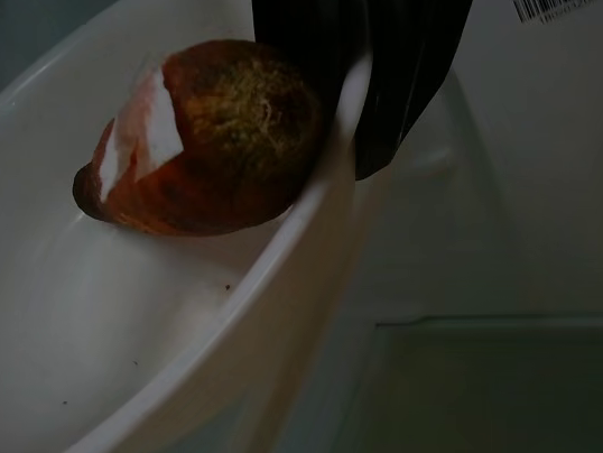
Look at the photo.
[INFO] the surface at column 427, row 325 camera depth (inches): 14.7
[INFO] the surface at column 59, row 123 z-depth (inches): 6.3
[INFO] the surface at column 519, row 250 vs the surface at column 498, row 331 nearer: surface at column 519, row 250
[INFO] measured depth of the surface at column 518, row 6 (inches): 7.4
